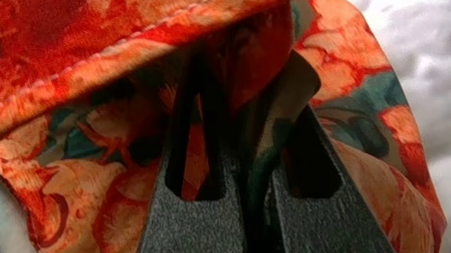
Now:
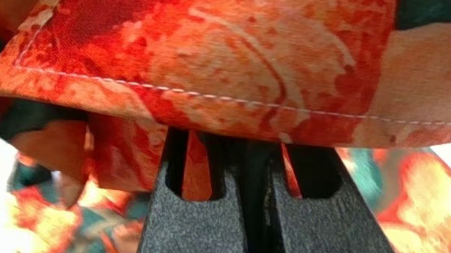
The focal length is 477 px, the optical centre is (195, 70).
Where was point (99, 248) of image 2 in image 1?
[77, 134]
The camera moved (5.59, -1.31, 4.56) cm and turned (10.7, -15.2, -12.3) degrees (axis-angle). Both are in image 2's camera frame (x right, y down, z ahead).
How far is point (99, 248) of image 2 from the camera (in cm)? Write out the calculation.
In image 1: (77, 134)
Lens distortion: small
Corrected for the turn = (77, 134) rotated by (-10.7, 15.2, 12.3) degrees = (183, 210)
Disparity in x = 183 − 99 = 84 px
Pixels from centre = 183 − 195 = -12 px
Depth = (focal length × move right − pixels from centre × move ahead) / disparity = (477 × 5.59 − (-12) × 4.56) / 84 = (2666.43 − (-54.72)) / 84 = 2721.15 / 84 = 32.4 cm
